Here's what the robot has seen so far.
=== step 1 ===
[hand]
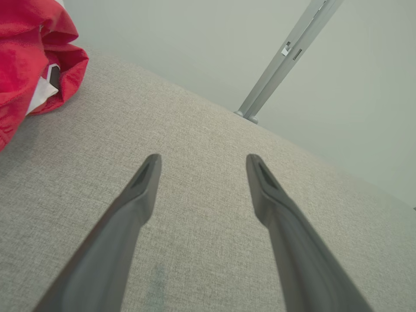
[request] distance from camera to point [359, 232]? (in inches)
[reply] 13.0 in
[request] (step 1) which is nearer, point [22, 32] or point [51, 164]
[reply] Point [22, 32]
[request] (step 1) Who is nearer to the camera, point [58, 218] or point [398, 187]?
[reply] Point [58, 218]
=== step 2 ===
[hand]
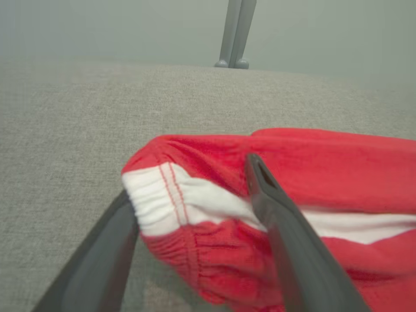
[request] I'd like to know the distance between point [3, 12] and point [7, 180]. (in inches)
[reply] 22.0 in
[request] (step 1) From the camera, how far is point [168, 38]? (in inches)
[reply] 24.5 in
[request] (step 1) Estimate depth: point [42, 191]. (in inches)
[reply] 6.4 in
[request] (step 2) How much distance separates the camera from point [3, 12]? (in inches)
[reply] 16.7 in
